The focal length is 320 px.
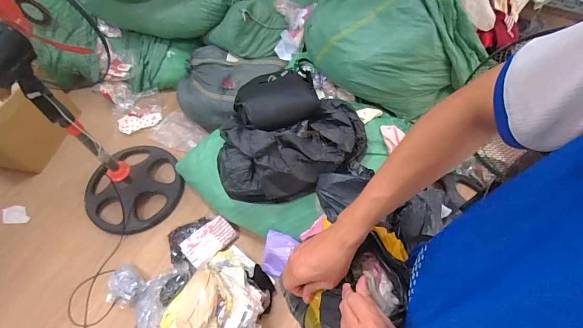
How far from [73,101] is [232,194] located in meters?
1.155

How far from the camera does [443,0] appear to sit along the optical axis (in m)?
1.184

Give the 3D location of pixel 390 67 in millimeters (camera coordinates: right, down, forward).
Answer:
(403, -390, 1291)

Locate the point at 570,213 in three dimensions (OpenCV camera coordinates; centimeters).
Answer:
(20.5, 3.7, 23.4)

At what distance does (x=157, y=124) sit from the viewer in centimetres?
175.9

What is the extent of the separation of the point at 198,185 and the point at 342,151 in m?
0.660

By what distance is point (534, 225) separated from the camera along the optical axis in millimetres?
260

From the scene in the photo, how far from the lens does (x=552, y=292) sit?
23.5 centimetres

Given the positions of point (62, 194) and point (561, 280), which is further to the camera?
point (62, 194)

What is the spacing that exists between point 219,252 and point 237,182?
0.370m

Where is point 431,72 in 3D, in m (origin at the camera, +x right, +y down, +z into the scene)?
(0.569, -0.374, 1.296)

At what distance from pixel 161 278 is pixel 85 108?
1127 millimetres

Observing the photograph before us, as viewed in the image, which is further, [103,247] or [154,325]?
[103,247]

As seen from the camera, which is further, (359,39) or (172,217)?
(172,217)

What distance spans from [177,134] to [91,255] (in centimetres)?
70.2

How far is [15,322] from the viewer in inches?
51.23

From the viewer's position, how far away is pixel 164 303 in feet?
3.646

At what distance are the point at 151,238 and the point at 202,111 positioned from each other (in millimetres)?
658

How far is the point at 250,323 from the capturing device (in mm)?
1123

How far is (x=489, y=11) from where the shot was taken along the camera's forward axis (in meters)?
1.227

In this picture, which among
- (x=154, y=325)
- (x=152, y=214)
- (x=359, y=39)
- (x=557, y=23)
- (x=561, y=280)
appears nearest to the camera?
(x=561, y=280)

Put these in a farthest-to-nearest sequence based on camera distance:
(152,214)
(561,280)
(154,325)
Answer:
(152,214)
(154,325)
(561,280)

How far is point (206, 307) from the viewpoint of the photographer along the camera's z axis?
106.2cm
